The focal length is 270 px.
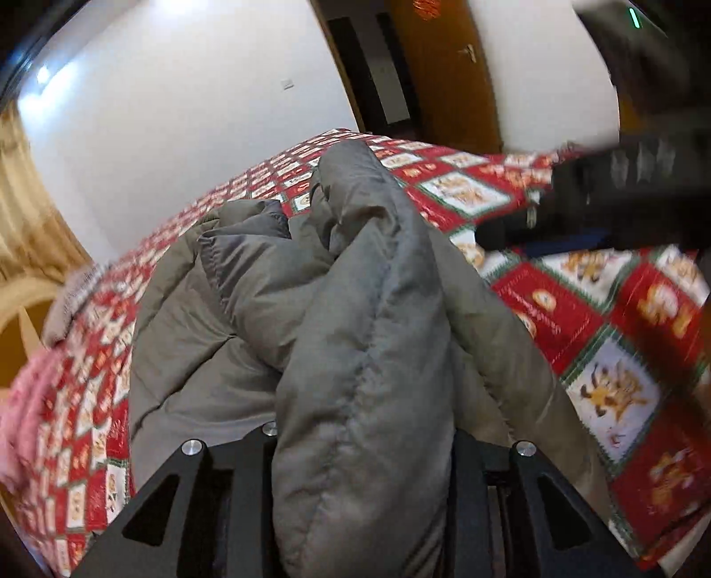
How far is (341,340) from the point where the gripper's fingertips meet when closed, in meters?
0.059

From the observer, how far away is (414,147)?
1.921 ft

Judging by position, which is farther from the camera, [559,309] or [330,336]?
[559,309]

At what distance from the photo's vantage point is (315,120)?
1.886 metres

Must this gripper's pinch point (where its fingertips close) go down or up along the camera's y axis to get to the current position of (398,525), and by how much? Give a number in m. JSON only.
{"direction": "down", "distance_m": 0.018}

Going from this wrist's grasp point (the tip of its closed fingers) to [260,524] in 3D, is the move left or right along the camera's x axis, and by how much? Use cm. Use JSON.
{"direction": "left", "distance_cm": 2.1}

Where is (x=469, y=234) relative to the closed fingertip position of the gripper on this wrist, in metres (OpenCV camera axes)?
(0.123, -0.114, 0.148)

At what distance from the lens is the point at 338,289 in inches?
3.52

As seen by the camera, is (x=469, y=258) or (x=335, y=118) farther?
(x=335, y=118)

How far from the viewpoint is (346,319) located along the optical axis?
8.1 cm

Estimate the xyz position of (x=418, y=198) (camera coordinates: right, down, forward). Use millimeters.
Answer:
(88, -157, 371)

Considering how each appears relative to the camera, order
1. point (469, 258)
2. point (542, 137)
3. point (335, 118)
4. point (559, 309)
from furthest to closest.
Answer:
point (335, 118), point (542, 137), point (469, 258), point (559, 309)

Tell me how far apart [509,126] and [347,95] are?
1364 mm

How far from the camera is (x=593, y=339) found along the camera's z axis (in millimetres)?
150

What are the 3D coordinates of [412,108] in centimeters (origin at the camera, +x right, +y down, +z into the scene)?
(82.9, -305.2, 335.4)

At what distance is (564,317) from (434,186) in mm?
296

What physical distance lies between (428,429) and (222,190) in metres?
1.275

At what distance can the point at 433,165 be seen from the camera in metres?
0.461

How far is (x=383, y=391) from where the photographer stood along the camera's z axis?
6.9cm

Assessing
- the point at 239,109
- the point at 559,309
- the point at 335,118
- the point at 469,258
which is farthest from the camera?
the point at 335,118

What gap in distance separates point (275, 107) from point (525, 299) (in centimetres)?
233.3

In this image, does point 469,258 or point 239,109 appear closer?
point 469,258

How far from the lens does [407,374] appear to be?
74mm

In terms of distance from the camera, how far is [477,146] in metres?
1.957

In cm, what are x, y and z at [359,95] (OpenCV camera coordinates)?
(1.4, -300.9, 306.5)

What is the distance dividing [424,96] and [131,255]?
2811mm

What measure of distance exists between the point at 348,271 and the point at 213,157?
2.348 meters
